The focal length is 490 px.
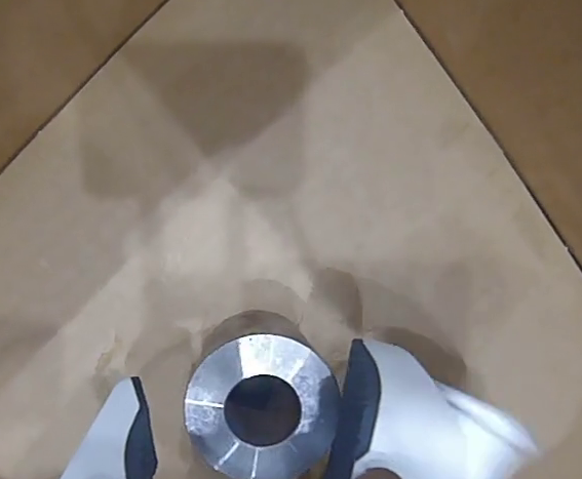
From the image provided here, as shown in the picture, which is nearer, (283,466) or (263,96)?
(283,466)

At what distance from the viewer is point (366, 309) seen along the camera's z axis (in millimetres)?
167

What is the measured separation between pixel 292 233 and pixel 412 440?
0.09 metres

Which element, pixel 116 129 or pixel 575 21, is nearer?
pixel 575 21

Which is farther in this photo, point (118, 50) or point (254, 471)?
point (118, 50)

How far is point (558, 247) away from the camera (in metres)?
0.17

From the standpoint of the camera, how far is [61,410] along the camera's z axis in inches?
6.24

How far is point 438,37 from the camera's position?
0.502 feet

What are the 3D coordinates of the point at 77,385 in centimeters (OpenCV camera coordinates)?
(-7.4, 5.0, 15.9)

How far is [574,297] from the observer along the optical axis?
0.17 m

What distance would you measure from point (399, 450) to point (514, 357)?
0.10 meters

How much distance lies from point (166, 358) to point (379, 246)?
0.263 ft

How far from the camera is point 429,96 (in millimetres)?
165

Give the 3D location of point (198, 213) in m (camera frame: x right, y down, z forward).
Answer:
(-0.030, -0.006, 0.163)

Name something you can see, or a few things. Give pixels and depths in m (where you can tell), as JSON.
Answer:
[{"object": "hollow metal cylinder", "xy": [296, 434]}, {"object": "box floor", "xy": [337, 126], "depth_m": 0.166}]

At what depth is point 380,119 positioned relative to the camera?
16.6 centimetres

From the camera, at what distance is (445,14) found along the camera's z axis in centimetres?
14.2

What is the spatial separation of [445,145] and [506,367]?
79 millimetres
